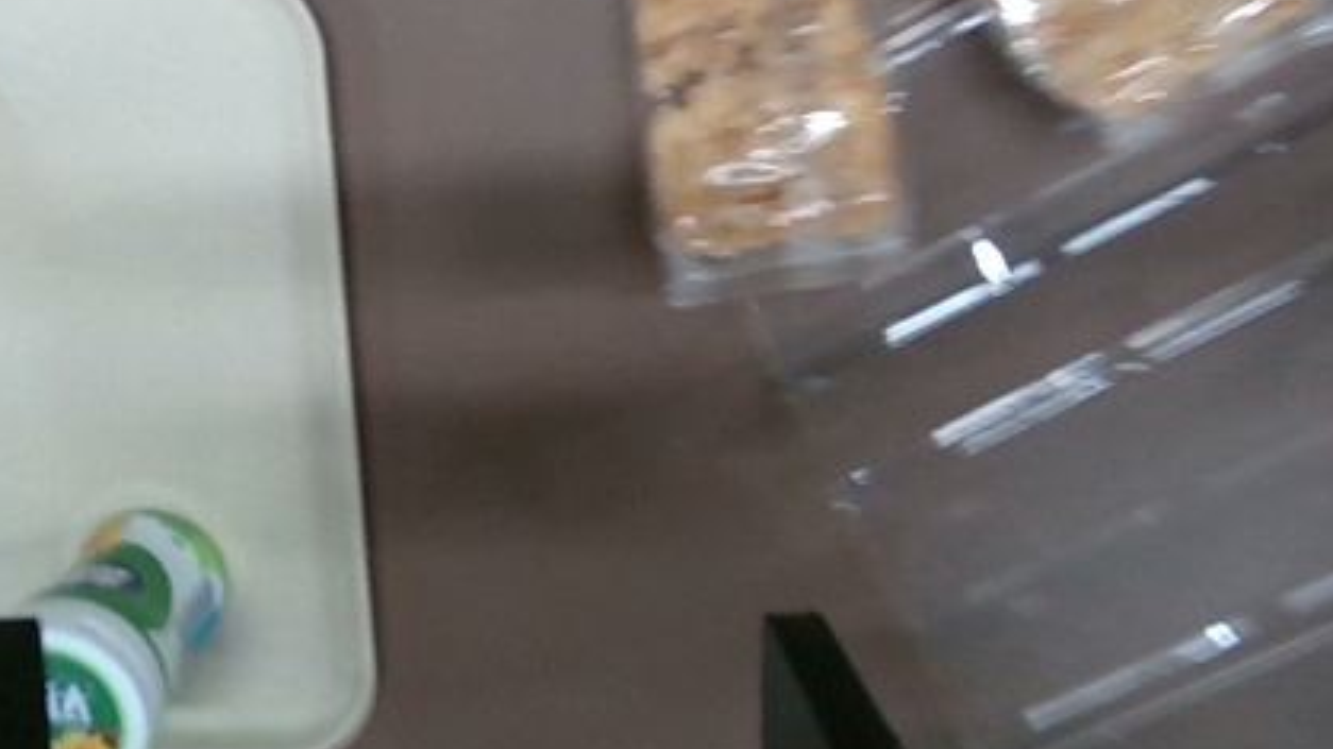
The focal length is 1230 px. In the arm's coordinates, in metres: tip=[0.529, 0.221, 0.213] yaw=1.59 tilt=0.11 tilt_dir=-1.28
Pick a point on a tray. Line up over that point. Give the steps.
Tray: pixel (259, 269)
Going straight down, the gripper lands at: (544, 260)
Error right in the picture ≈ -0.090 m
Error up in the picture ≈ -0.002 m
Picture right, in the arm's axes = (cos(yaw), sin(yaw)) = (cos(1.59), sin(1.59)) = (-0.019, 1.000)
Picture up, in the arm's axes = (-sin(yaw), cos(yaw)) = (-1.000, -0.019)
Move = error right * picture right + error up * picture up = -0.090 * (-0.019, 1.000) + (-0.002) * (-1.000, -0.019) = (0.004, -0.090) m
New position = tip + move = (0.529, 0.221) + (0.004, -0.090) = (0.533, 0.131) m
Length of the move = sqrt(0.004^2 + (-0.090)^2) = 0.090 m
Lined up to begin with (within 0.02 m)? 0.090 >= 0.02, so no
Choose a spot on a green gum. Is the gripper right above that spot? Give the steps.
Green gum: pixel (122, 664)
Going straight down, the gripper lands at: (544, 260)
Error right in the picture ≈ -0.109 m
Error up in the picture ≈ -0.094 m
Picture right, in the arm's axes = (cos(yaw), sin(yaw)) = (cos(1.59), sin(1.59)) = (-0.019, 1.000)
Picture up, in the arm's axes = (-sin(yaw), cos(yaw)) = (-1.000, -0.019)
Move = error right * picture right + error up * picture up = -0.109 * (-0.019, 1.000) + (-0.094) * (-1.000, -0.019) = (0.096, -0.107) m
New position = tip + move = (0.529, 0.221) + (0.096, -0.107) = (0.625, 0.114) m
Length of the move = sqrt(0.096^2 + (-0.107)^2) = 0.144 m
Lined up (within 0.02 m)? 0.144 >= 0.02, so no
